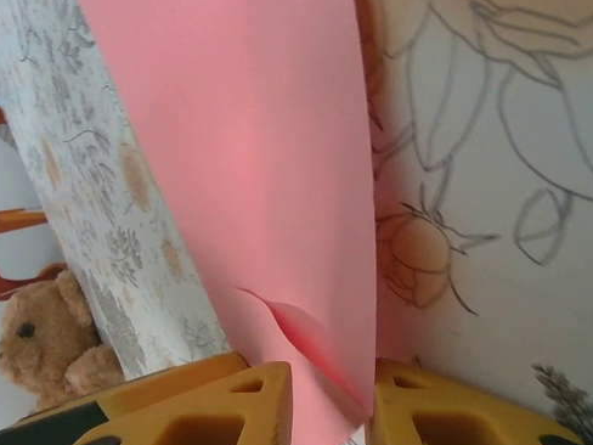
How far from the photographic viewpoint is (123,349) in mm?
435

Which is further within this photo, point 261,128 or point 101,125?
point 101,125

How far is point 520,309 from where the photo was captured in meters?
0.065

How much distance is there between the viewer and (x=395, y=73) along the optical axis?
0.068 metres

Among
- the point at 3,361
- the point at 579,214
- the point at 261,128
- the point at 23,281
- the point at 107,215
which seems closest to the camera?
the point at 579,214

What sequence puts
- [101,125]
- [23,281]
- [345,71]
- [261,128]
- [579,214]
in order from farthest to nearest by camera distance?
[23,281] → [101,125] → [261,128] → [345,71] → [579,214]

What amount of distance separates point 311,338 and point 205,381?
4.1cm

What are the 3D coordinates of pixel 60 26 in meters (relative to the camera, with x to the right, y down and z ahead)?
(-0.105, -0.087, 0.216)

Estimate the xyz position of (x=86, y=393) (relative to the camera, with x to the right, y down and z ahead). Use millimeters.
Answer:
(-211, 172, 499)

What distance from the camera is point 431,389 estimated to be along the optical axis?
7.7 cm

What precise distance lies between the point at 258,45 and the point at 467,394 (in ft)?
0.236

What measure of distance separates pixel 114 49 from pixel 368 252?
0.372 ft

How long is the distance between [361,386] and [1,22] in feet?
1.231

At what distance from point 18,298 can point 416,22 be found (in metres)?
0.601

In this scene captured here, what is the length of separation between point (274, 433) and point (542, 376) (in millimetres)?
39

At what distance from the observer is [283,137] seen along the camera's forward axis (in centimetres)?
9.5

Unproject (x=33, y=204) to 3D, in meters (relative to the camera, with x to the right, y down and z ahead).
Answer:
(-0.344, -0.023, 0.645)

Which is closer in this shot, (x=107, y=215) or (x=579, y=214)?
(x=579, y=214)

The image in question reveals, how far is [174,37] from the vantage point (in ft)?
0.387

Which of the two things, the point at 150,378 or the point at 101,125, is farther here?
the point at 101,125

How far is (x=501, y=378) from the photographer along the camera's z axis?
73 millimetres

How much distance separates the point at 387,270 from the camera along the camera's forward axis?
86 mm

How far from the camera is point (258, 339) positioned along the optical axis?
142 millimetres
